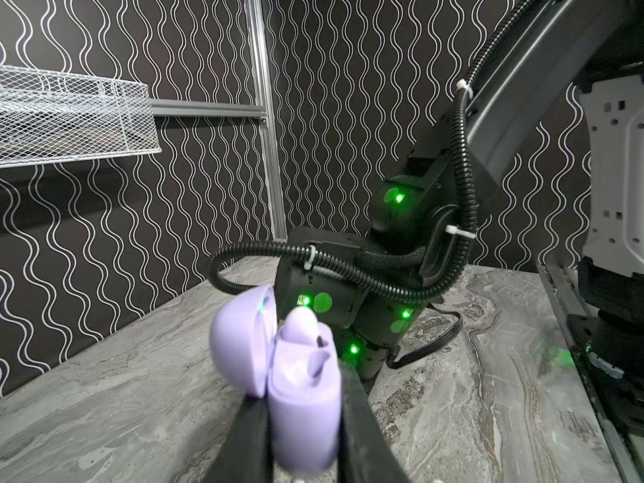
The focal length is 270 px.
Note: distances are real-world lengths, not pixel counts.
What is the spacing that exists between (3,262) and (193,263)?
13.33 inches

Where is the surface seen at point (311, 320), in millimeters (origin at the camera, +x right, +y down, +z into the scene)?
(-4, 24, 90)

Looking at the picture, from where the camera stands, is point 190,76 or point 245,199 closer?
point 190,76

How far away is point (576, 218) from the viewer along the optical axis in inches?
22.88

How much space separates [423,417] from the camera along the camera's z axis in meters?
0.333

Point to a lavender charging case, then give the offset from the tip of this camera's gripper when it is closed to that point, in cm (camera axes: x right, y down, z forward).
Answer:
(305, 401), offset (0.1, -0.8, -2.7)

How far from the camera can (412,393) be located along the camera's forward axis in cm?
36.3

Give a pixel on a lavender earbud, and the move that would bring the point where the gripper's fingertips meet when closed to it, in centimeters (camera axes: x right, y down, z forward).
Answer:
(307, 330), offset (0.1, -1.9, -1.0)

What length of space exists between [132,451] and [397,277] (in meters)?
0.355

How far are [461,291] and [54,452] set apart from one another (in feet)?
2.159

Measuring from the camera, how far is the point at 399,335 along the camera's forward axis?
0.778ft

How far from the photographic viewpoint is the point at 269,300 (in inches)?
3.60

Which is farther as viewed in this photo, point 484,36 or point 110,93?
point 484,36

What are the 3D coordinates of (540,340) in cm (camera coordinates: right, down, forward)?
(32.7, 13.8, 43.3)

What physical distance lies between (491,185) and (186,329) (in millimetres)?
523

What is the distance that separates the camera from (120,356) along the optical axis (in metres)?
0.450

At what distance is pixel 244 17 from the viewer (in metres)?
0.755

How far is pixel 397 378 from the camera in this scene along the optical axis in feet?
1.261

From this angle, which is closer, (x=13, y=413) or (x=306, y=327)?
(x=306, y=327)
